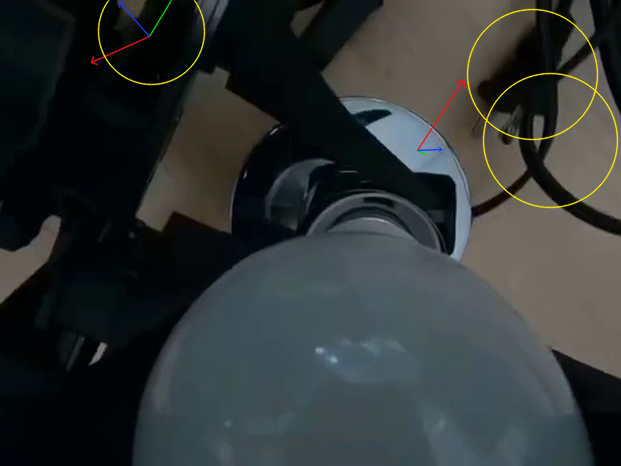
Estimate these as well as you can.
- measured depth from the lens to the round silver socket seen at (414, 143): 17.2 cm
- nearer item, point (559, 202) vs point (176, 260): point (176, 260)
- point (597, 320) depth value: 18.8 cm
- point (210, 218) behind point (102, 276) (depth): 8.3 cm
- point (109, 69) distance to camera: 9.0 cm
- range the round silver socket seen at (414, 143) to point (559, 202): 6.4 cm
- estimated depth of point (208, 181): 18.0 cm
